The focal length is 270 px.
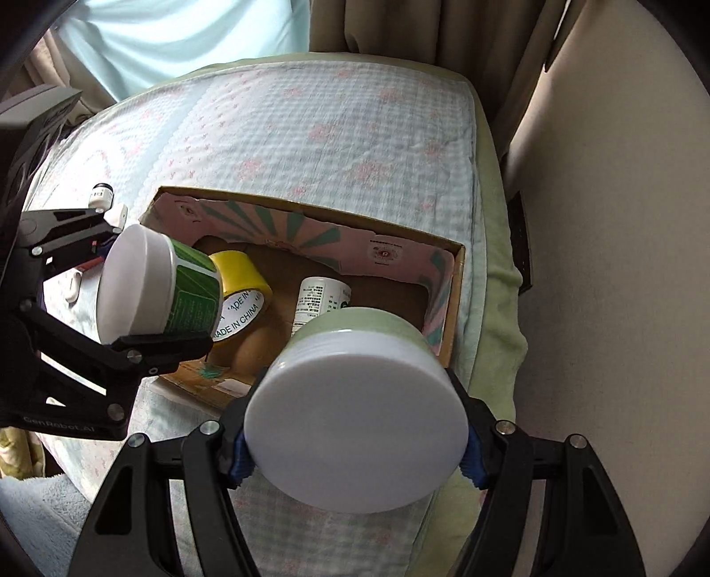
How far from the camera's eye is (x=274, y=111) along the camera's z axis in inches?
14.27

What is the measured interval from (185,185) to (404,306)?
1.189 feet

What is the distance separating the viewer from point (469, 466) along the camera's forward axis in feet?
0.231

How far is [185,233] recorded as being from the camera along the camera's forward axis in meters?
0.270

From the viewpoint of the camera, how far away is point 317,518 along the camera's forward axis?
0.220 m

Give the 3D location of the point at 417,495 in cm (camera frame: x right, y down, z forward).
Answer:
(2.1, 6.7, 7.6)

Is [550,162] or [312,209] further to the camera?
[550,162]

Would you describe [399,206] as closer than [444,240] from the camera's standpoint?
No

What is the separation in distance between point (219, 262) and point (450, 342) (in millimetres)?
195

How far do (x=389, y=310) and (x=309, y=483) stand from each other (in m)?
0.209

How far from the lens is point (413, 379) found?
0.228 feet

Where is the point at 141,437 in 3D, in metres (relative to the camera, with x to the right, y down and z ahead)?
(-0.072, 0.046, 0.062)

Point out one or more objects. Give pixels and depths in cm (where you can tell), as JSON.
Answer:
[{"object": "yellow tape roll", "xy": [242, 292], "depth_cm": 23.0}, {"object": "checked bedspread", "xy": [310, 132], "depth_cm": 34.5}, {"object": "white bottle", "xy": [320, 297], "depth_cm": 23.6}, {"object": "white lid", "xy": [355, 417], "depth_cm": 7.1}, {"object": "beige wall", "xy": [598, 221]}]

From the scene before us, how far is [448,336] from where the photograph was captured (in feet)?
0.581

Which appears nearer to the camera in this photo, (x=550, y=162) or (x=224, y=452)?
(x=224, y=452)

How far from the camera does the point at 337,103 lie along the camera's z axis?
363 mm

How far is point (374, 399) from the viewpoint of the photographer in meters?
0.070

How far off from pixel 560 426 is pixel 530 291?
26.9cm
